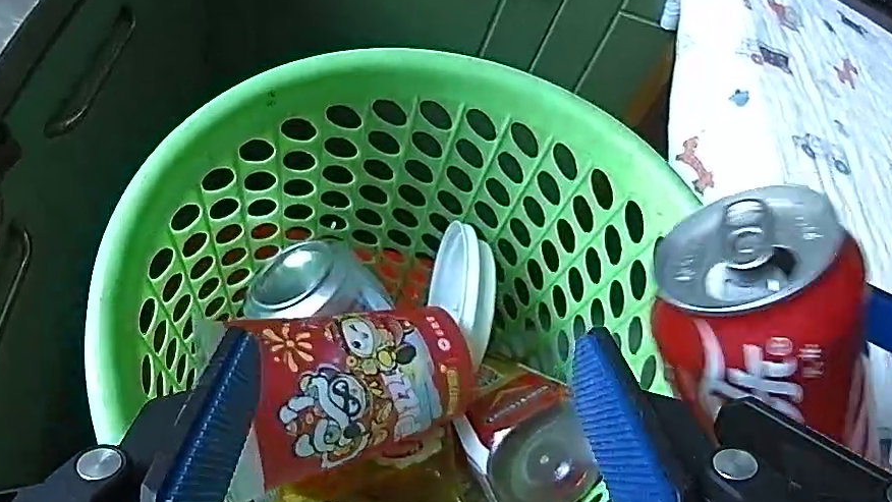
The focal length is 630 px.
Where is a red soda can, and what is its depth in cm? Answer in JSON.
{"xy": [770, 337], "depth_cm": 12.3}
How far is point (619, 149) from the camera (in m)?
0.290
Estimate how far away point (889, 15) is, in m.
0.608
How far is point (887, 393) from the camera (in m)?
0.252
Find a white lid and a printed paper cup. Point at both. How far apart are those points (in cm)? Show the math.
White lid: at (464, 286), depth ≈ 30.4 cm
Printed paper cup: at (363, 398), depth ≈ 24.8 cm
Gap in the image plane ≈ 5.9 cm
Depth gap = 30.4 − 24.8 = 5.6 cm
Total distance = √(gap in the image plane² + depth gap²) = √(5.9² + 5.6²) = 8.1 cm
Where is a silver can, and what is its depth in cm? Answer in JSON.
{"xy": [301, 281], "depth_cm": 30.5}
